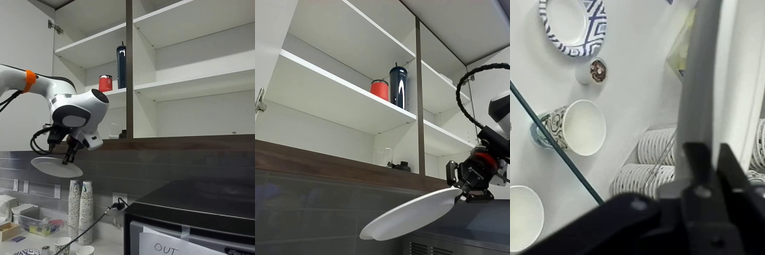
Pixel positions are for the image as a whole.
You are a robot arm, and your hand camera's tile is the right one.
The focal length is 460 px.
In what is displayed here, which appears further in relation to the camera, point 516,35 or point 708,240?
point 516,35

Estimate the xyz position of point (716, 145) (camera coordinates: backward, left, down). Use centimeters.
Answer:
(-16.1, -2.8, 0.6)

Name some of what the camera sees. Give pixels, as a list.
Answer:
- plate [755, 25]

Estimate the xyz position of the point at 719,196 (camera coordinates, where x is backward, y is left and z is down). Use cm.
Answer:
(-12.9, -2.3, 1.9)

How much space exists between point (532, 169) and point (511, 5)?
0.907 ft

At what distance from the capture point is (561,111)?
70.0 cm

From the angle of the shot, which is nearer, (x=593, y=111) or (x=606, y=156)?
(x=593, y=111)

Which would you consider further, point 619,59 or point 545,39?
point 619,59

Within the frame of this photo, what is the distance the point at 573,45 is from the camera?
2.728ft

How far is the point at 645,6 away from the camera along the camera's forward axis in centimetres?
100.7

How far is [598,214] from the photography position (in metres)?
0.116

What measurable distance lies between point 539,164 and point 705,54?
0.644 m

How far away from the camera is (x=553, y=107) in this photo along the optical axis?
31.75 inches

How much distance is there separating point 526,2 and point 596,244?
0.733 metres

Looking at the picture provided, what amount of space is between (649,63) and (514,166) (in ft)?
1.334

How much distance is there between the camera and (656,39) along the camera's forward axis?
1.027 m

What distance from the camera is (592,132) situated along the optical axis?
0.726 m

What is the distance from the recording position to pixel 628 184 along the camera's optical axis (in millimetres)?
875
